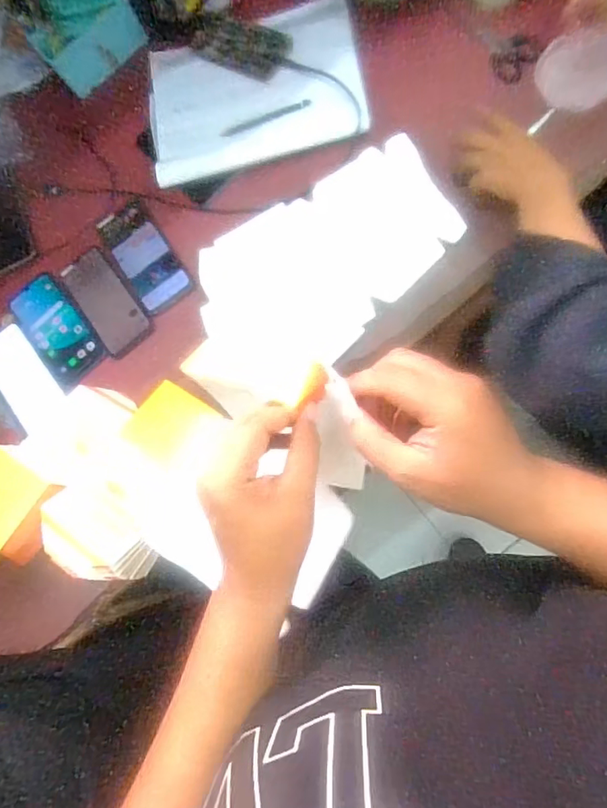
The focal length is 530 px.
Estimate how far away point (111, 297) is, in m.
0.749
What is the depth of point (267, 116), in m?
0.735
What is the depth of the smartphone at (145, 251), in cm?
75.2
